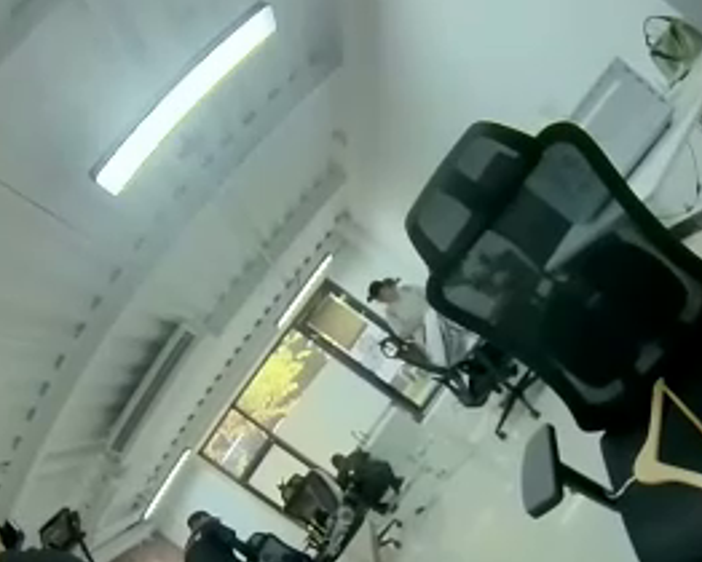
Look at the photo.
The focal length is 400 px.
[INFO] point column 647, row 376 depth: 0.73 m
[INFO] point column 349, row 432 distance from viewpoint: 4.60 m
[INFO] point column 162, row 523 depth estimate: 4.54 m
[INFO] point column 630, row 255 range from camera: 0.73 m
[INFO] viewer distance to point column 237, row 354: 4.87 m
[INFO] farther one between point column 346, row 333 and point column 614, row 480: Point column 346, row 333
